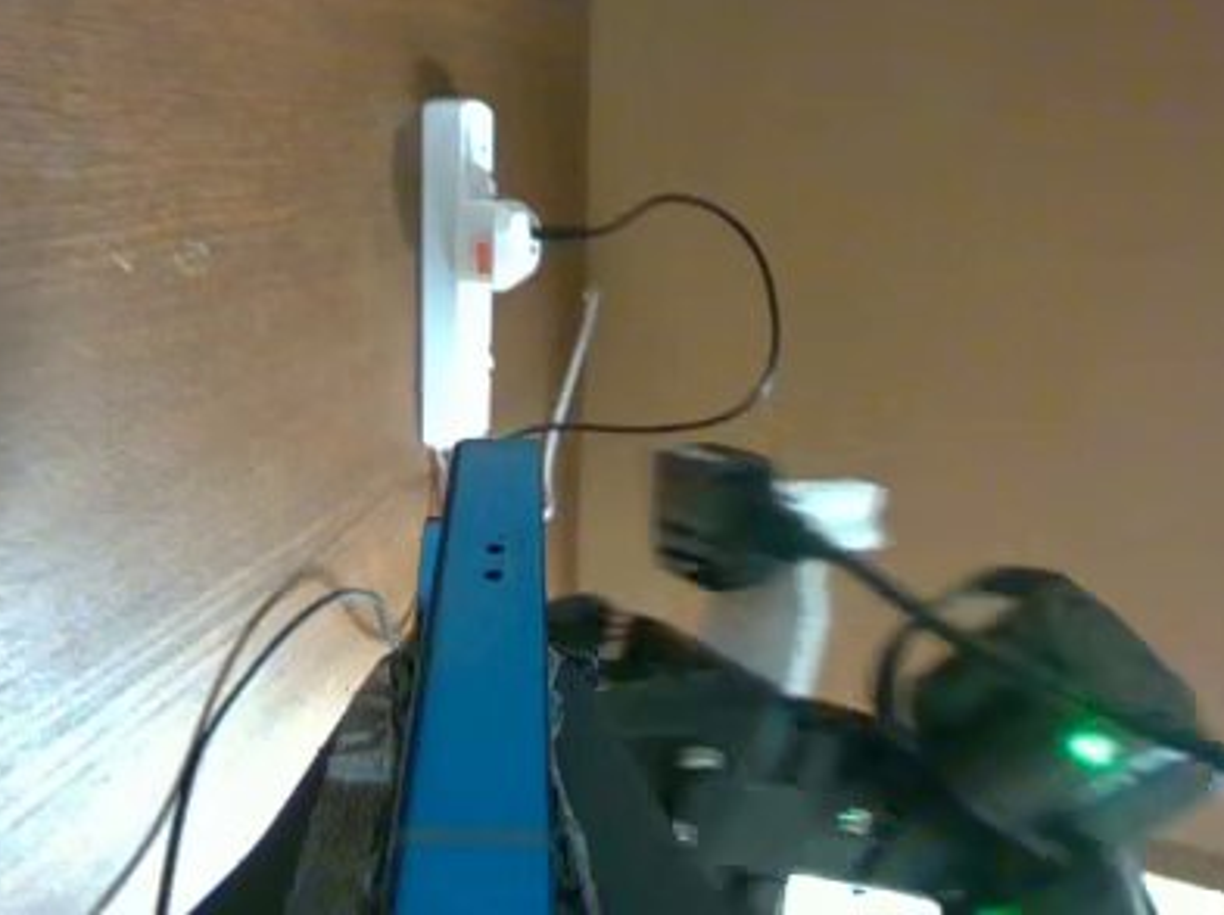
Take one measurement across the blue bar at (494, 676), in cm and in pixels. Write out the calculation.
Physical size ≈ 1.1 cm
Opposite edges: (418, 676), (546, 676)
Size in pixels = 546 - 418 = 128 px
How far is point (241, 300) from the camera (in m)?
0.42
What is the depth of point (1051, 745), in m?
0.29
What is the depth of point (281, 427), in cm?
45.5
